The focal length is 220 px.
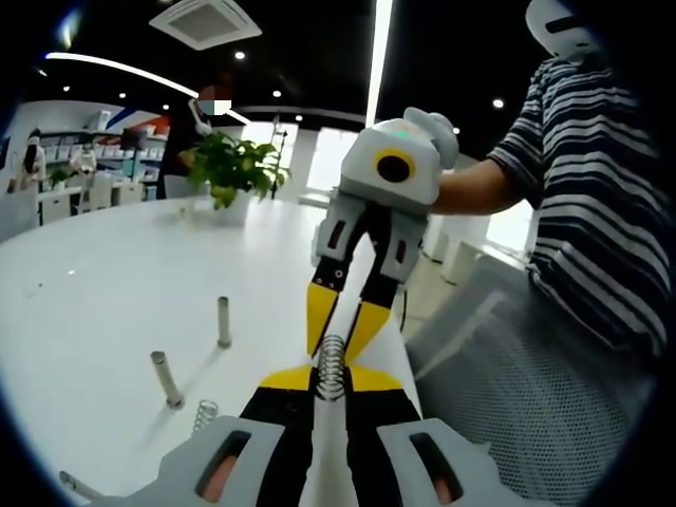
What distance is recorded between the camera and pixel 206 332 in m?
0.220

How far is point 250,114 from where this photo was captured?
4.106 metres

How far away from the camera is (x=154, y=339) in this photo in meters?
0.176

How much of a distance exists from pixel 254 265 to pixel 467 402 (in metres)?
0.429

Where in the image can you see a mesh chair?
[507,392]

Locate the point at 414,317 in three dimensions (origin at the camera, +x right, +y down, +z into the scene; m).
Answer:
(0.763, 0.530, 2.007)

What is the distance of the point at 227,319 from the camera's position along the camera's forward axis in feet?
0.662

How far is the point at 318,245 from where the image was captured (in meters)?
0.162

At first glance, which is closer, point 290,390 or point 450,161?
point 290,390

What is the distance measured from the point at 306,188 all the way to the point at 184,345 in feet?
15.493

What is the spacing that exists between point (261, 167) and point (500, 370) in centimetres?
78.1

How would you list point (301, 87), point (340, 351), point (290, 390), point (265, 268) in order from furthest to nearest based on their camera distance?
point (301, 87), point (265, 268), point (340, 351), point (290, 390)

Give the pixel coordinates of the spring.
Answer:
[331,360]

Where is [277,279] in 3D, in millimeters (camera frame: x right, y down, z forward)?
(-106, 32, 402)

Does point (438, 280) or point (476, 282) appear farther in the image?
point (438, 280)

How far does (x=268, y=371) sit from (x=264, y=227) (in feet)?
2.138

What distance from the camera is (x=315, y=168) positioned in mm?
4487

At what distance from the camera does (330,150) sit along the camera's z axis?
440.2 cm

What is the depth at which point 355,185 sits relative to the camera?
166mm
